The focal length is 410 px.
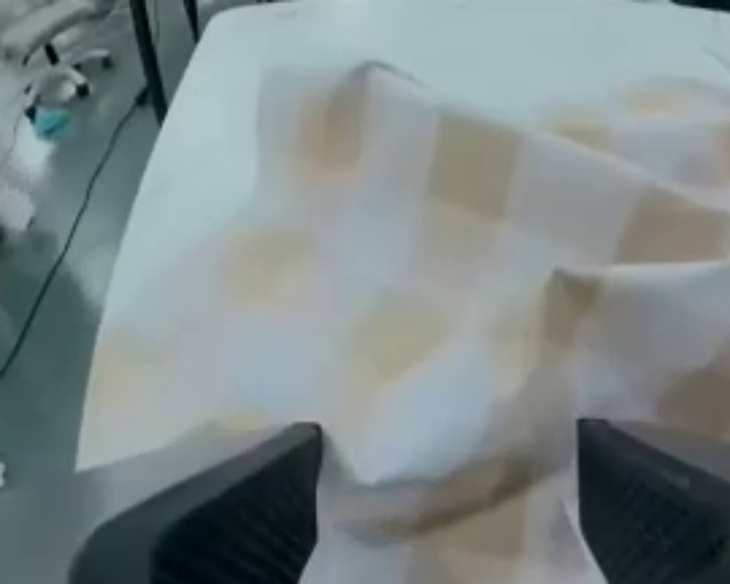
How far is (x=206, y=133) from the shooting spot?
0.746 feet

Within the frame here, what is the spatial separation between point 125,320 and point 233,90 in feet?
0.562

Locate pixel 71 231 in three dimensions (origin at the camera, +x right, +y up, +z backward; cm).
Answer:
(-98.2, 17.3, -124.1)

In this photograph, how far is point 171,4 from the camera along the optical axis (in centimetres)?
225.9

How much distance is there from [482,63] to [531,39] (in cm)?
7.4

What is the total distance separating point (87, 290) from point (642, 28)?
1385mm

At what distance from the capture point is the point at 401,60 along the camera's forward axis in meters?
0.273

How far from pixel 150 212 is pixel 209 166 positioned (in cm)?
4.0

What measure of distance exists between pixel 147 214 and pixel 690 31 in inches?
21.83

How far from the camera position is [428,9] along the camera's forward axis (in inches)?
12.95

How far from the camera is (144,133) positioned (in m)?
1.475

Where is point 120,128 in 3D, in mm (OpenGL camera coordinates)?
(-1030, 635, -1514)

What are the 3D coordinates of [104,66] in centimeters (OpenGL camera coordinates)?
(-143.4, 113.0, -183.5)

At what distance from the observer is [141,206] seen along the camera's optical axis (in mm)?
197

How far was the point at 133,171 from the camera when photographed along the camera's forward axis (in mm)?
1368

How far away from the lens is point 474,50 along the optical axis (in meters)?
0.279

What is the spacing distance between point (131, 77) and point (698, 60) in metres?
2.247

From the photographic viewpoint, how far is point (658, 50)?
0.924ft
